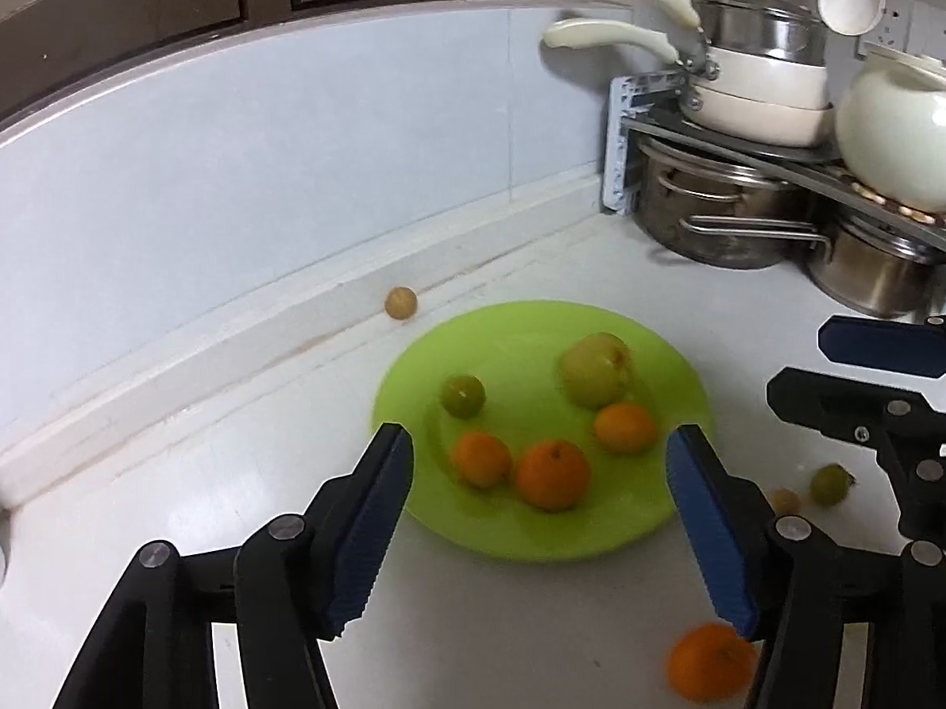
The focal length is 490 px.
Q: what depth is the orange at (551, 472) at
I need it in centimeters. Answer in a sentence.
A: The orange at (551, 472) is at a depth of 24.6 centimetres.
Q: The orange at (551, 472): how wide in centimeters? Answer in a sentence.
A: A grasp on the orange at (551, 472) requires a jaw opening of about 4.1 centimetres.
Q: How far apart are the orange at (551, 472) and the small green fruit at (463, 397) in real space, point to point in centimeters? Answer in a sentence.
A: From the orange at (551, 472) to the small green fruit at (463, 397) it is 8.5 centimetres.
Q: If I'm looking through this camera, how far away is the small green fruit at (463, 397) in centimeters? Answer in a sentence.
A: The estimated depth of the small green fruit at (463, 397) from the camera is 30.5 centimetres.
